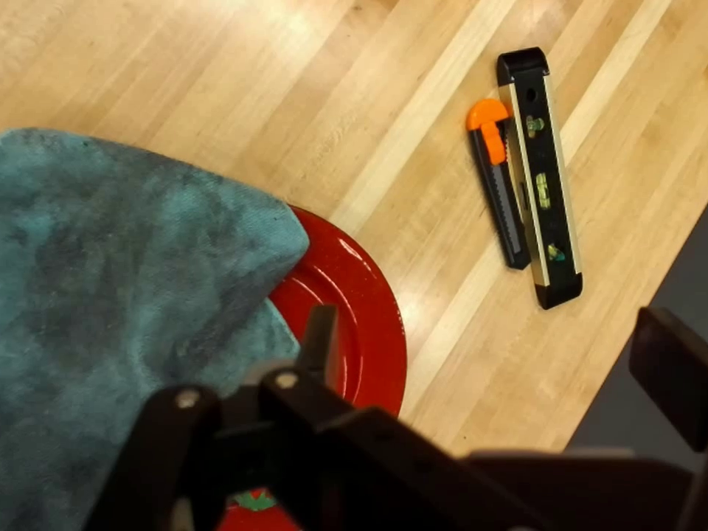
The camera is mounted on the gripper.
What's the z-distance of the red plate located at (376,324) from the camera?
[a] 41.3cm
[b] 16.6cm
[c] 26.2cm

a

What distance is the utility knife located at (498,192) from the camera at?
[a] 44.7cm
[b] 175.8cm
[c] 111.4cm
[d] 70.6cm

a

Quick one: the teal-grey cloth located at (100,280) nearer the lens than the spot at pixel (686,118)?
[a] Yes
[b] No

a

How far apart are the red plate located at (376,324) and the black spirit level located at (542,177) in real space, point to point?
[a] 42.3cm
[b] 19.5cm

b

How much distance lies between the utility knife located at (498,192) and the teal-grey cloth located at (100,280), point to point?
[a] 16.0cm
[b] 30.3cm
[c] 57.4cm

b

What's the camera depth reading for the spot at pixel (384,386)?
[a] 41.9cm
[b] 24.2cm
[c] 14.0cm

a

